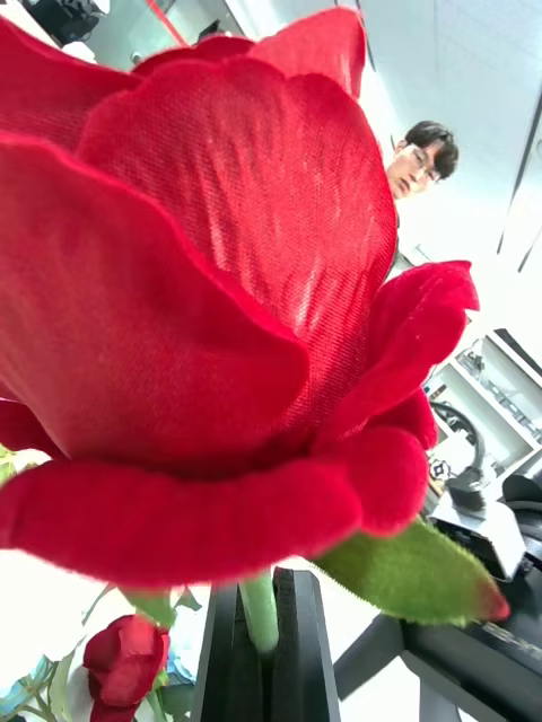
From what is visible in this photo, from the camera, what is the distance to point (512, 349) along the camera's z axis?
5072mm

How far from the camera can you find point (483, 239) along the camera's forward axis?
5251mm

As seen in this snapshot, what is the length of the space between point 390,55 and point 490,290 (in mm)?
2825

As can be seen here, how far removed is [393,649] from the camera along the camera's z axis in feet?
0.955

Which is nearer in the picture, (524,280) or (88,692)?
(88,692)

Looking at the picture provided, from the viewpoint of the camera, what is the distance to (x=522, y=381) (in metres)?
4.939

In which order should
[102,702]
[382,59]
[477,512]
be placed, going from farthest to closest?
[382,59] → [102,702] → [477,512]

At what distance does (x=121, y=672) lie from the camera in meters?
0.358

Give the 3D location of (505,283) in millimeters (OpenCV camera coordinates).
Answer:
(2800, -920, 5207)

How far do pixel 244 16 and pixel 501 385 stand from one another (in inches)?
183.78

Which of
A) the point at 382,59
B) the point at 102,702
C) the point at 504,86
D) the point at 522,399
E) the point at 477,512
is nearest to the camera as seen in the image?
the point at 477,512

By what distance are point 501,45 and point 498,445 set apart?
3816 millimetres

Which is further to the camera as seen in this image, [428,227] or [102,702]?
[428,227]

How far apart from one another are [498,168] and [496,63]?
1.108 meters

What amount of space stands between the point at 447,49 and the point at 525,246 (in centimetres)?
223.2

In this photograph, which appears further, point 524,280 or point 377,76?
point 524,280

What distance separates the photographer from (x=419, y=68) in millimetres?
3658

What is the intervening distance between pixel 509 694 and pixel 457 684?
0.106 feet

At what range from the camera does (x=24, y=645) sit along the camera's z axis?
0.892 ft

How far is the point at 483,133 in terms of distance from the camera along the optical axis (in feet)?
12.123

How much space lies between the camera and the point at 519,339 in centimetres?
510.5

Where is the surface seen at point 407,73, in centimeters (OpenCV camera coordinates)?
(121.2, -252.4, 383.8)

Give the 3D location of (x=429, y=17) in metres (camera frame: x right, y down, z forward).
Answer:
(1.159, -2.482, 3.151)
